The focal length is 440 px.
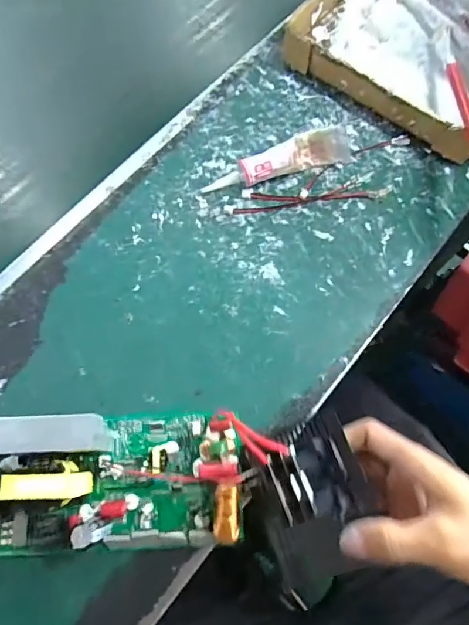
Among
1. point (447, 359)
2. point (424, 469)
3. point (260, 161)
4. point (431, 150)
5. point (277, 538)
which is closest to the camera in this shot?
point (424, 469)

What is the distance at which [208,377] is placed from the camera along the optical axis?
1.188 ft

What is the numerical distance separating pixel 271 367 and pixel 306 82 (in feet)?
1.036

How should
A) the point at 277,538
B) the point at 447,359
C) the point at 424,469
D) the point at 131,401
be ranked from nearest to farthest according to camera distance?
the point at 424,469 < the point at 277,538 < the point at 131,401 < the point at 447,359

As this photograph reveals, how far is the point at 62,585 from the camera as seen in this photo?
0.320m

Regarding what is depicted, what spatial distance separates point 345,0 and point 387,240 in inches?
12.46

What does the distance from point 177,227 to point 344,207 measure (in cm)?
16.0

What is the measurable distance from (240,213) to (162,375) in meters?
0.168

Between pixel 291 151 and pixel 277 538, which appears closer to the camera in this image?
pixel 277 538

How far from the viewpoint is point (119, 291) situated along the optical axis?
1.276 ft

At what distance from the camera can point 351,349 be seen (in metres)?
0.374

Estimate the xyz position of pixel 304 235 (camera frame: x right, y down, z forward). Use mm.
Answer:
(65, -72, 408)

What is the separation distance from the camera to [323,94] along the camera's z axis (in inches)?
18.38

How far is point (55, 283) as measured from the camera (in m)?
0.392

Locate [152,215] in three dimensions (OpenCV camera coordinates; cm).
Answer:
(-7.7, -9.1, 41.1)

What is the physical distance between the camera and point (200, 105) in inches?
18.03

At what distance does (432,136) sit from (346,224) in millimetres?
133

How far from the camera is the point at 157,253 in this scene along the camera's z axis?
399 millimetres

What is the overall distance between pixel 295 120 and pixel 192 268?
0.198 meters

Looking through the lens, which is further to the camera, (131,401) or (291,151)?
(291,151)

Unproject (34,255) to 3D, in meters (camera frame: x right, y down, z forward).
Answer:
(-0.183, -0.052, 0.400)

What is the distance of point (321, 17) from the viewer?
0.496m

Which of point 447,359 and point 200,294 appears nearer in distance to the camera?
point 200,294
